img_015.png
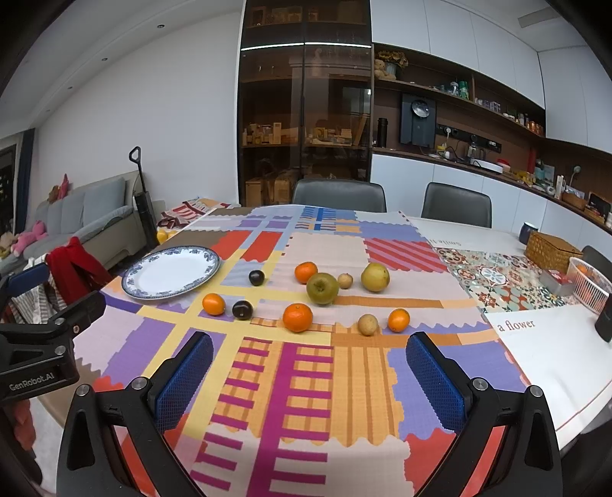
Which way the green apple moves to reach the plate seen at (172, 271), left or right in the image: left.
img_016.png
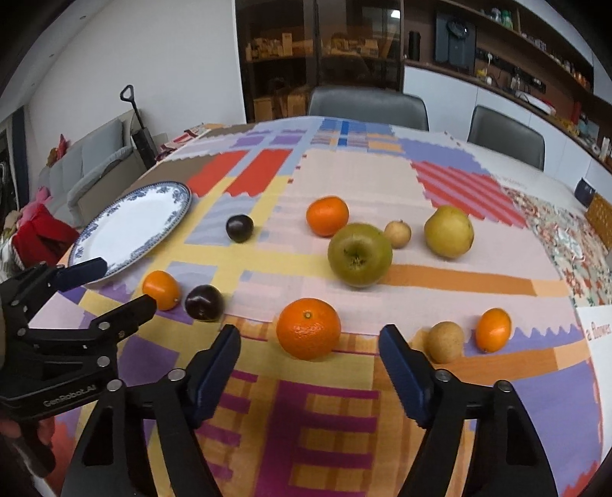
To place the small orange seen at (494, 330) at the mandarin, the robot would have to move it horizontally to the left in the image.
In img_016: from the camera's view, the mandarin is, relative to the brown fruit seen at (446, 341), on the left.
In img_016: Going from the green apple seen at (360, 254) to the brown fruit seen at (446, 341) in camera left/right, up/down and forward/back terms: 2.1 inches to the right, 2.2 inches down and 1.3 inches back.
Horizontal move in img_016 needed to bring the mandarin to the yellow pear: right.
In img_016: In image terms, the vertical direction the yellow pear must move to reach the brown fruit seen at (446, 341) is down.
